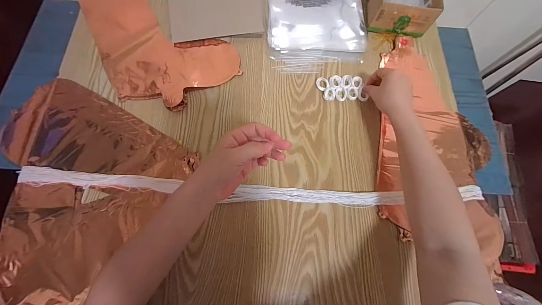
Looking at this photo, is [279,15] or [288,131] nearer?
[288,131]

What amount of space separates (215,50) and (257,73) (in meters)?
0.105

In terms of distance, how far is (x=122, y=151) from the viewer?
424 millimetres

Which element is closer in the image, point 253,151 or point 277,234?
point 253,151

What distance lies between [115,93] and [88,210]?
0.223 m

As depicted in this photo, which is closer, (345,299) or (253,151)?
(253,151)

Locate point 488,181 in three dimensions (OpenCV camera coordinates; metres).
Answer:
(0.420, 0.055, 0.460)

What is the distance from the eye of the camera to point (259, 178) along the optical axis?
42.3 centimetres

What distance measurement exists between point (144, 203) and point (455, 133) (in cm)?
58.4

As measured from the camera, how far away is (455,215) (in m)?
0.300

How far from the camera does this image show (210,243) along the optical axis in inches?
15.20

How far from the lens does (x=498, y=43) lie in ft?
3.178

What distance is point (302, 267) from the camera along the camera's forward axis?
382 mm

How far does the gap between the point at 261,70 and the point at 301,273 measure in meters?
0.387

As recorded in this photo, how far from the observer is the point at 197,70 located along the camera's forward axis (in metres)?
0.482

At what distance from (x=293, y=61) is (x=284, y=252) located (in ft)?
1.226

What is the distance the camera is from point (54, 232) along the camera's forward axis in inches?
15.03

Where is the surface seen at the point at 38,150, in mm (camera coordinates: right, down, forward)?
(-414, -4, 423)

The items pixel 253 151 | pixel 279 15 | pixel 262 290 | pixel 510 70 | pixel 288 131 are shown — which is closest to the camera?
pixel 253 151

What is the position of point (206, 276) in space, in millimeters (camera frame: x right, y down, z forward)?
(-101, 193, 372)

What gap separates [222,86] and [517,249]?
2.874 ft

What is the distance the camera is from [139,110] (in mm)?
457

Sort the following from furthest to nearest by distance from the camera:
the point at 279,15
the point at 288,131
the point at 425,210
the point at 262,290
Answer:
the point at 279,15 > the point at 288,131 > the point at 262,290 > the point at 425,210
